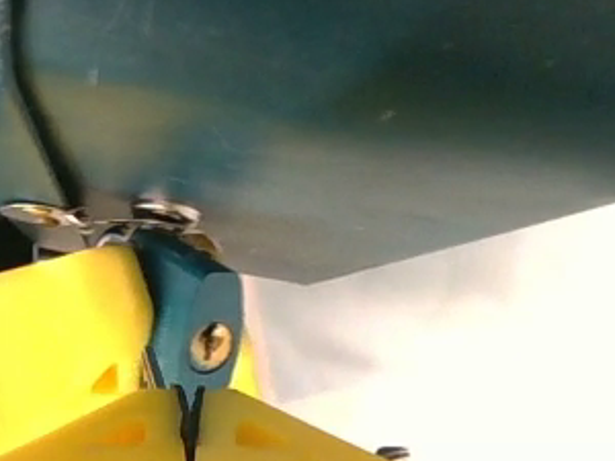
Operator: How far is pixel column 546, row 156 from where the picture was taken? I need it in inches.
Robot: Around 2.8 inches.
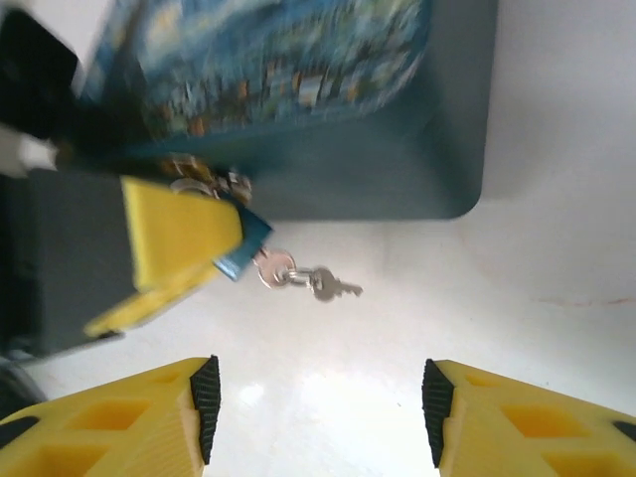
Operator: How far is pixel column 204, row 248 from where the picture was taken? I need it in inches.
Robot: Around 5.1 inches.
